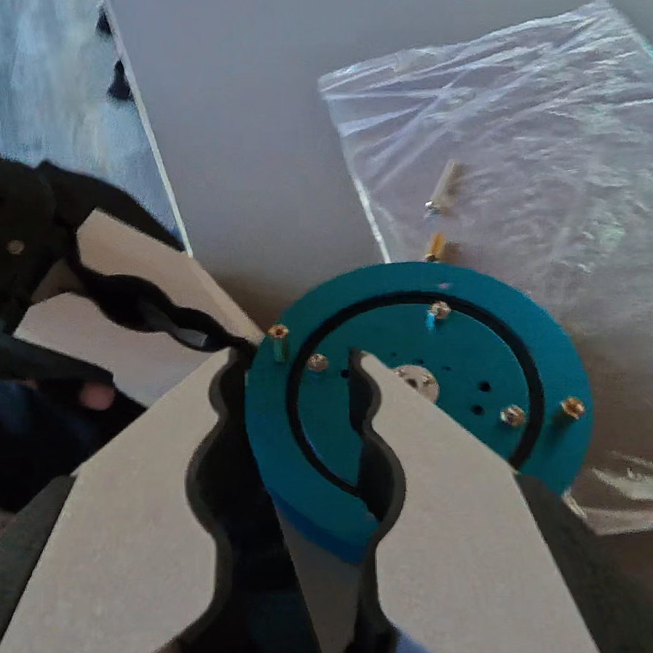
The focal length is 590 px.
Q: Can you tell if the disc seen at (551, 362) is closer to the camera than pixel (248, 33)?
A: Yes.
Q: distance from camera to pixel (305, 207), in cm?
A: 31.2cm.
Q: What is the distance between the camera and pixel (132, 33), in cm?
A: 43.7cm.
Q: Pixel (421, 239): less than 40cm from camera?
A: Yes.
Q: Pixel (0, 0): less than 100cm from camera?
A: No.
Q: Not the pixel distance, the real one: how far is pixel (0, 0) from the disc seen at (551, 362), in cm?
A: 265.9cm.
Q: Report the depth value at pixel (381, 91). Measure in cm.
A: 36.2cm.
